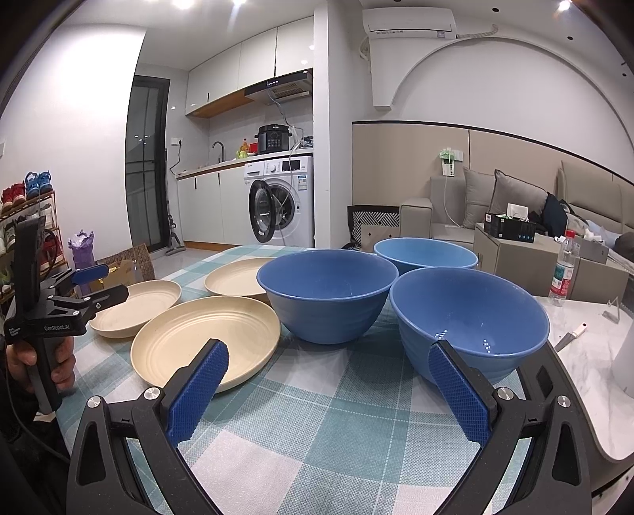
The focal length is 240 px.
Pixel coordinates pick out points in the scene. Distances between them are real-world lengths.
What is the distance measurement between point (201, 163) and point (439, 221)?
2.82 meters

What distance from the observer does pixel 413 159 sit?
1.81m

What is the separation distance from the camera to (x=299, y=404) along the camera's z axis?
0.20 meters

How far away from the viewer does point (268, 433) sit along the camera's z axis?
0.17 meters

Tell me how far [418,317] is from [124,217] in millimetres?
2047

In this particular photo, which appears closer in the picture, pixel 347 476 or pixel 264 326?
pixel 347 476

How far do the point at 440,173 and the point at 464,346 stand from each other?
1950 millimetres

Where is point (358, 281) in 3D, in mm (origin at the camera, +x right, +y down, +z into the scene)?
(43, 10, 344)

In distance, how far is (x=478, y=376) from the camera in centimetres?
7.3

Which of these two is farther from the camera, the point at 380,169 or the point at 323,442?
the point at 380,169

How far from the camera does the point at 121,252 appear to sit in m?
1.32

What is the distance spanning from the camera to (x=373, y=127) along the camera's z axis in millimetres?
1843

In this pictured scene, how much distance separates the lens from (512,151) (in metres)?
1.41

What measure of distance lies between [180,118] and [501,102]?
3.41 m

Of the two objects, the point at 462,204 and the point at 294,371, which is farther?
the point at 462,204

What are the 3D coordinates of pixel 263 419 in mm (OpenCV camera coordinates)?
(-57, 128, 181)

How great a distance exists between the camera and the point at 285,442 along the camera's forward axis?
0.16 metres
